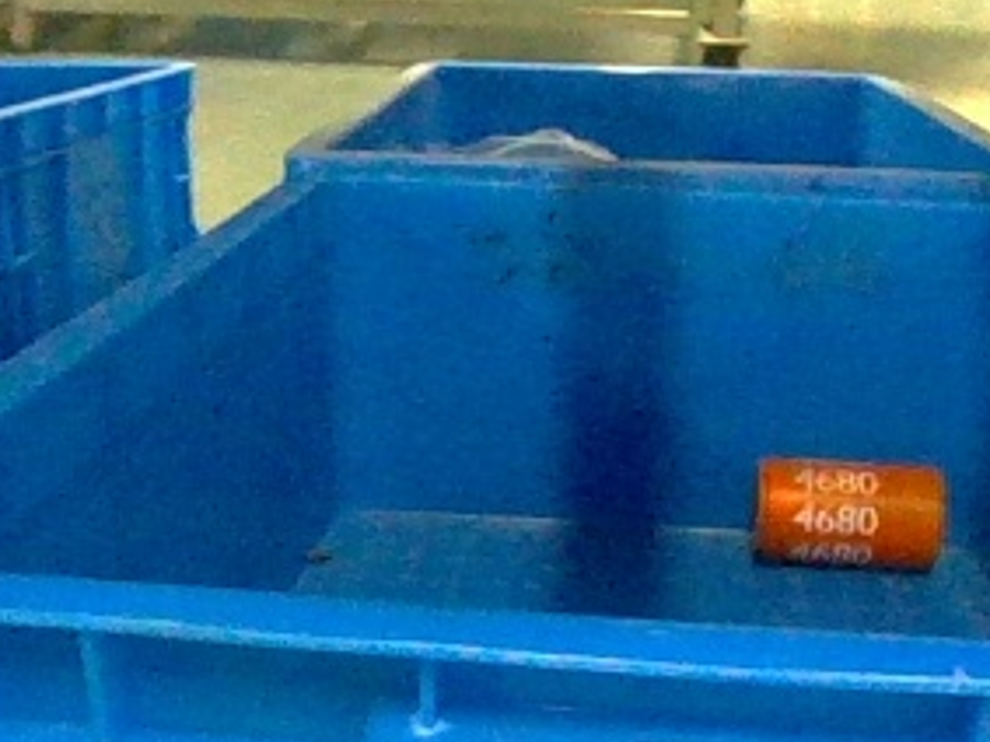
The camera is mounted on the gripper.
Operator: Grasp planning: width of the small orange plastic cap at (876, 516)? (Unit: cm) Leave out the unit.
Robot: 4.3
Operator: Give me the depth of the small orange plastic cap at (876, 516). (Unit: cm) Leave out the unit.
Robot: 58.4
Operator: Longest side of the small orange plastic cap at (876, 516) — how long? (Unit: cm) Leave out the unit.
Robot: 7.8
